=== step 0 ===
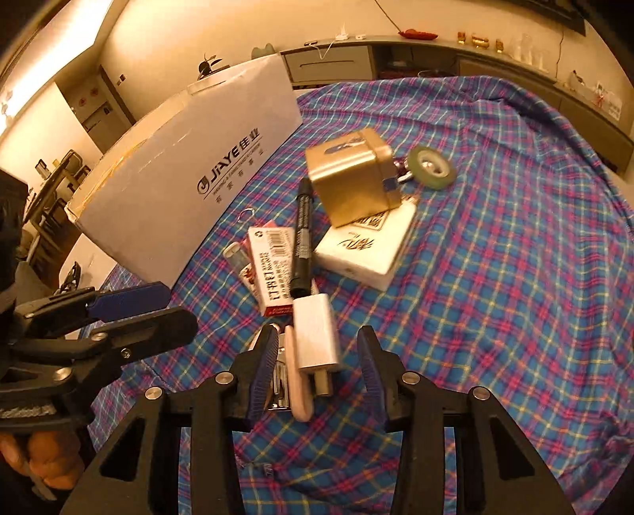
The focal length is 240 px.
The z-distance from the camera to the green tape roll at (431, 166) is 19.4 centimetres.
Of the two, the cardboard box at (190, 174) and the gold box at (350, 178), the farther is the cardboard box.
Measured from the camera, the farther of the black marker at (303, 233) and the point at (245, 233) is the point at (245, 233).
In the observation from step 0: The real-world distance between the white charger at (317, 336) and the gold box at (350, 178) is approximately 9.1 centimetres.
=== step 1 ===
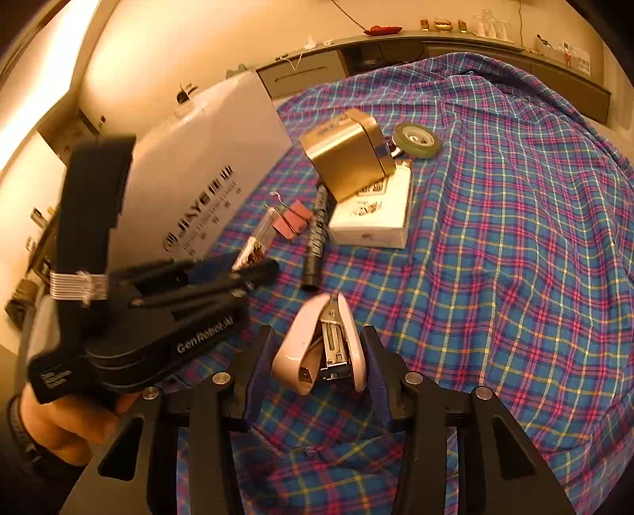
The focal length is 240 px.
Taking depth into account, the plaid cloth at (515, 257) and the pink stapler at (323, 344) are 13.9 centimetres apart.
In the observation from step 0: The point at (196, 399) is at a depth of 6.1 centimetres.
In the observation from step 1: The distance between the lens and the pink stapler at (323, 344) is 11.1 centimetres.
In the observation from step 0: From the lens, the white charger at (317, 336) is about 11.7 centimetres away.
